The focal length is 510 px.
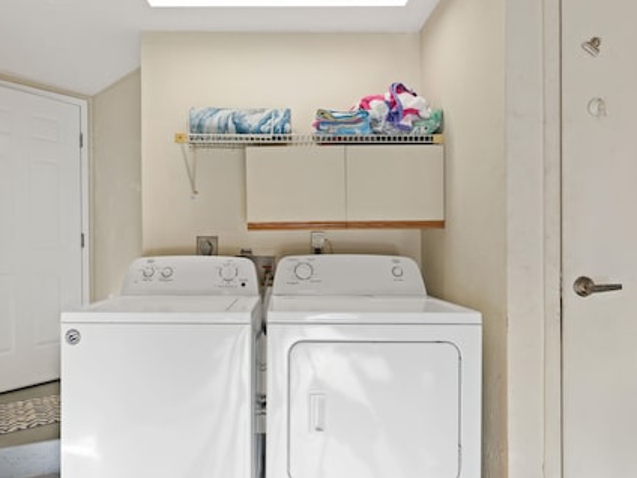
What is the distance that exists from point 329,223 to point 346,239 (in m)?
0.34

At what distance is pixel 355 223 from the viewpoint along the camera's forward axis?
2306 mm

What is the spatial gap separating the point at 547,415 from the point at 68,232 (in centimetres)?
280

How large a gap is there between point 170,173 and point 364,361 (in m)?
1.46

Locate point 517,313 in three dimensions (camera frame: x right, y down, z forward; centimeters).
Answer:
(64, 24, 171)

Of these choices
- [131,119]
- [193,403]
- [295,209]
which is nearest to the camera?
[193,403]

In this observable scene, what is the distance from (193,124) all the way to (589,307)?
1728 mm

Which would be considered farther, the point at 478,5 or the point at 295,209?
the point at 295,209

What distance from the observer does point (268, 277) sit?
100 inches

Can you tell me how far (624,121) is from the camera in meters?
1.74

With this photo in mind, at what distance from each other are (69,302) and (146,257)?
1167 millimetres

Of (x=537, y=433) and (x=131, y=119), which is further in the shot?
(x=131, y=119)

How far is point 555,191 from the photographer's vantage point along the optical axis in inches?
67.9

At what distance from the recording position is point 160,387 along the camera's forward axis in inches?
64.1

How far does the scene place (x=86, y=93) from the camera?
3.23 metres

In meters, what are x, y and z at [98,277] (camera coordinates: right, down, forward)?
(-1.46, 0.25, 3.25)

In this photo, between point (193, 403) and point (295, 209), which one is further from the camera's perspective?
point (295, 209)

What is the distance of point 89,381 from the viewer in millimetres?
1621

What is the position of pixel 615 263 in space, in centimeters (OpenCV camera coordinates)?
(95, 8, 174)

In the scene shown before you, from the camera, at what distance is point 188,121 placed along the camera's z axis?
243 cm

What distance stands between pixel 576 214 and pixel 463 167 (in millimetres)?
504

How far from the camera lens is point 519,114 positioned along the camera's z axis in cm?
171

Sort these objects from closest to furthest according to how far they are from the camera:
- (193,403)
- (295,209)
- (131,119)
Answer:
1. (193,403)
2. (295,209)
3. (131,119)
